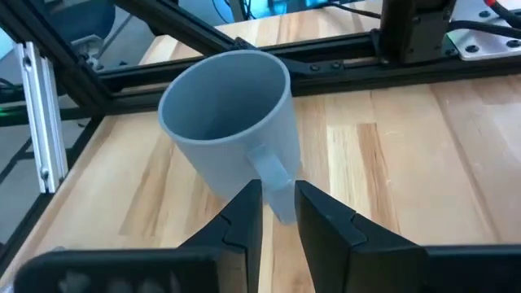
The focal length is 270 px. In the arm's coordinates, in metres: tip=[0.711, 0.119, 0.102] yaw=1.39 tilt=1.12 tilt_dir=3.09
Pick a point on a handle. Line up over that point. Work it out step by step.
Handle: at (278, 180)
Going straight down, the gripper lands at: (308, 265)
Gap right in the image ≈ -0.006 m
Gap up in the image ≈ 0.020 m
Image right, in the arm's axes = (cos(yaw), sin(yaw)) = (cos(1.39), sin(1.39)) = (0.180, 0.984)
Image up, in the arm's axes = (-sin(yaw), cos(yaw)) = (-0.984, 0.180)
Move = gap right × image right + gap up × image up = -0.006 × (0.180, 0.984) + 0.020 × (-0.984, 0.180) = (-0.021, -0.002) m
Goal = tip + move = (0.711, 0.119) + (-0.021, -0.002) = (0.690, 0.117) m
Length of the move = √((-0.021)² + (-0.002)²) = 0.021 m
Lined up before the move (within 0.02 m)? 0.021 ≥ 0.02, so no
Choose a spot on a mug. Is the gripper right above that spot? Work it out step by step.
Mug: at (226, 111)
Going straight down, the gripper lands at: (308, 265)
Gap right in the image ≈ -0.048 m
Gap up in the image ≈ 0.105 m
Image right, in the arm's axes = (cos(yaw), sin(yaw)) = (cos(1.39), sin(1.39)) = (0.180, 0.984)
Image up, in the arm's axes = (-sin(yaw), cos(yaw)) = (-0.984, 0.180)
Move = gap right × image right + gap up × image up = -0.048 × (0.180, 0.984) + 0.105 × (-0.984, 0.180) = (-0.112, -0.028) m
Goal = tip + move = (0.711, 0.119) + (-0.112, -0.028) = (0.599, 0.091) m
Length of the move = √((-0.112)² + (-0.028)²) = 0.115 m
Lined up (within 0.02 m)? 0.115 ≥ 0.02, so no
